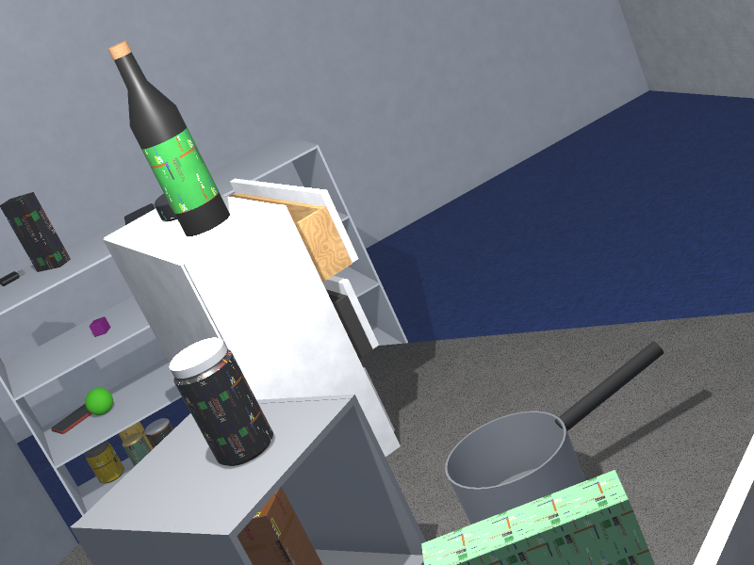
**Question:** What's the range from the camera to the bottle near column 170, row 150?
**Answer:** 1.72 m

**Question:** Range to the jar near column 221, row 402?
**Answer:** 1.39 m

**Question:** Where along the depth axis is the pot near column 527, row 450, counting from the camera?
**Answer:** 1.63 m

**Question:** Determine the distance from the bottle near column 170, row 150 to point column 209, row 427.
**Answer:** 0.50 m

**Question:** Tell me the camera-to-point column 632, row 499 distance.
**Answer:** 1.49 m

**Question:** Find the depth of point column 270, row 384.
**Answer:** 1.74 m

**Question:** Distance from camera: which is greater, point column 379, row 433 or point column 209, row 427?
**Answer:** point column 379, row 433

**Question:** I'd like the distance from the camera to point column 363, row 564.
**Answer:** 1.59 m

